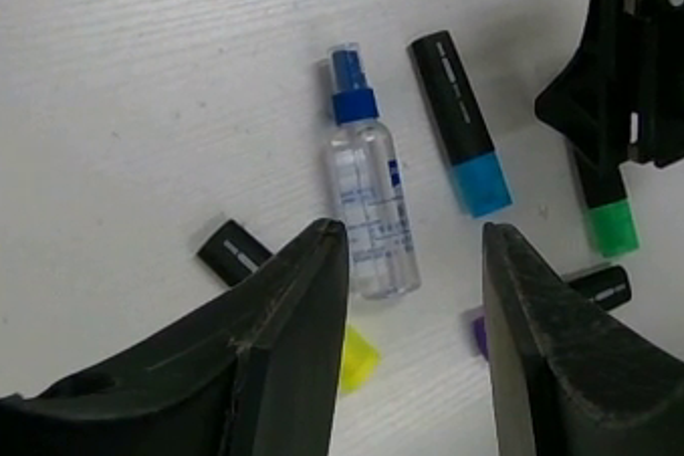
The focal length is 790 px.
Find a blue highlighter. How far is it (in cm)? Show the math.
Location: (448, 93)
Endpoints: (430, 34), (490, 212)
Apparent size = √((490 - 430)² + (212 - 34)²) = 188 px
Actual size ≈ 10.3 cm
Distance = focal length · actual size / apparent size = 790 · 10.3 / 188 = 43.3 cm
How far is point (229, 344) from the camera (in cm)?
8.7
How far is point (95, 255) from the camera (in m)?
0.36
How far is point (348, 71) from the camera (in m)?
0.40
